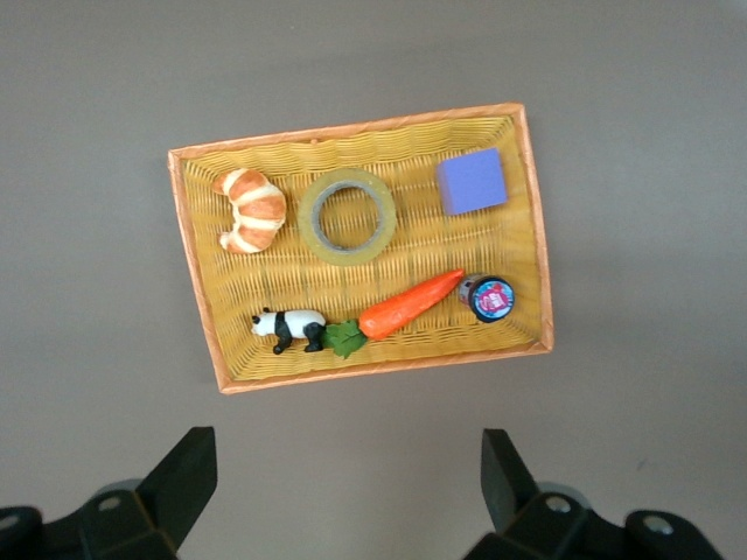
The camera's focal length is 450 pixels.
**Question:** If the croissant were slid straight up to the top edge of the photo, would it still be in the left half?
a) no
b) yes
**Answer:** b) yes

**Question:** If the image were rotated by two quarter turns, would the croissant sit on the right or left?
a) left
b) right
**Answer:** b) right

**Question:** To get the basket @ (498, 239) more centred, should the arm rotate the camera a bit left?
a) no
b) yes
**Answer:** a) no

